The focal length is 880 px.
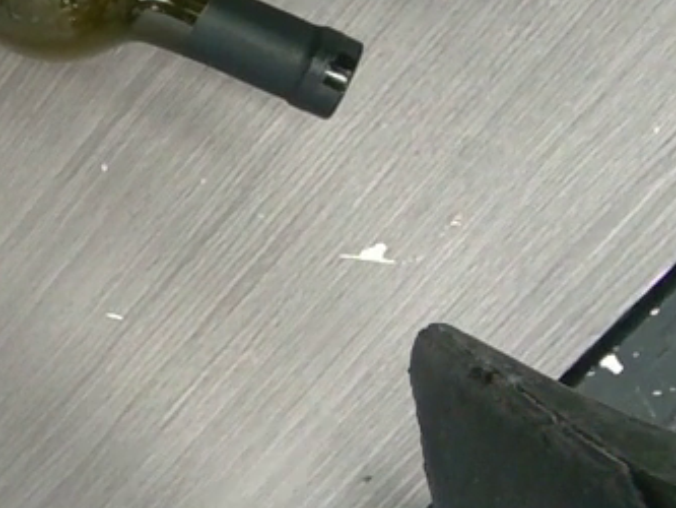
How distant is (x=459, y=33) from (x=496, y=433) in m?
0.302

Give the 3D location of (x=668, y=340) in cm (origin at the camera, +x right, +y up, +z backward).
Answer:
(14.2, -3.8, -42.4)

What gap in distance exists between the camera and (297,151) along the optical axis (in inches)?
15.57

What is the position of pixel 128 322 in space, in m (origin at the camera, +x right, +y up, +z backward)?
(-0.098, -0.032, -0.403)

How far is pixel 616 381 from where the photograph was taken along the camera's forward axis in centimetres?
42.6

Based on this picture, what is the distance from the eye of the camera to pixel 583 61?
0.400 metres

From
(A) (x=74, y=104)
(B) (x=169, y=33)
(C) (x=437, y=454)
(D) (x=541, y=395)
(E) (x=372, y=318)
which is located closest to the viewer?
(D) (x=541, y=395)

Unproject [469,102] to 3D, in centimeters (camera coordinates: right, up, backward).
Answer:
(5.5, 6.6, -39.8)

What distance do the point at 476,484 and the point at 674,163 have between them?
32.1cm

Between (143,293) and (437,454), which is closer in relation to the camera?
(437,454)

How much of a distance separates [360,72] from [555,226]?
109mm

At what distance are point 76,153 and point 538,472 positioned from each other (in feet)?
1.059

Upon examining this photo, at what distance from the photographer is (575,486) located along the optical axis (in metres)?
0.096

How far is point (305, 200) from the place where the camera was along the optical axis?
40.0cm

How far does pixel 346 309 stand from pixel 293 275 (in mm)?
29

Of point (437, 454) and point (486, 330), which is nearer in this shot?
point (437, 454)

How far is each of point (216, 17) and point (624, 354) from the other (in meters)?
0.244

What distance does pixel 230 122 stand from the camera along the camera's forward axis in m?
0.391

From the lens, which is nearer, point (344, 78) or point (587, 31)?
point (344, 78)

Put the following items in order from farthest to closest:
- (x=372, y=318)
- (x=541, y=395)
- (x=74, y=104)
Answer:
(x=372, y=318) > (x=74, y=104) > (x=541, y=395)

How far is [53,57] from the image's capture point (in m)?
0.295

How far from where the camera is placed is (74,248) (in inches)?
15.52

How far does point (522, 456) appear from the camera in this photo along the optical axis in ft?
0.356
